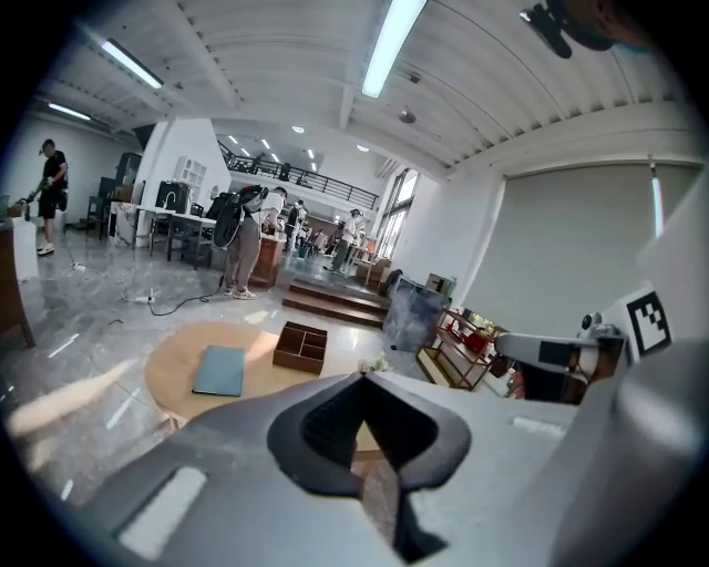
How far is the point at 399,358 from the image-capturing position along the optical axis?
5.540 ft

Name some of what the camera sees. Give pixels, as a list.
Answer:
- table (178, 372)

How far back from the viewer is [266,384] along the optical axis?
46.4 centimetres

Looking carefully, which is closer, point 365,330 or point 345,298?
point 365,330

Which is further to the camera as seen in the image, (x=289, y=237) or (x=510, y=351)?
(x=289, y=237)

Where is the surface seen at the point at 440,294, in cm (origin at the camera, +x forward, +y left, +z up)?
(174.4, -90.1, -6.6)

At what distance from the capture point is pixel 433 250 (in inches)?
95.17

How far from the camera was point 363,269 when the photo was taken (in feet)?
12.074

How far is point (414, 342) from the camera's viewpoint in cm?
182.5

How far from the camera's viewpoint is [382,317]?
2.460 meters

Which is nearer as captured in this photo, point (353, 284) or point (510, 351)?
point (510, 351)

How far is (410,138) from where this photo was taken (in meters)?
1.886

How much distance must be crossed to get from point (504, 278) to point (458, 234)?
864 millimetres

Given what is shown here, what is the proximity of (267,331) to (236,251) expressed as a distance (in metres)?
0.987

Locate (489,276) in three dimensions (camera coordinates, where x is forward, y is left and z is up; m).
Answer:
(1.548, -1.415, 0.129)

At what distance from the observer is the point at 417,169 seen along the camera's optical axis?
2.285 metres

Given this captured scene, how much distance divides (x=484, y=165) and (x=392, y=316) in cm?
231.0

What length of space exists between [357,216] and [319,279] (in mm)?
1692
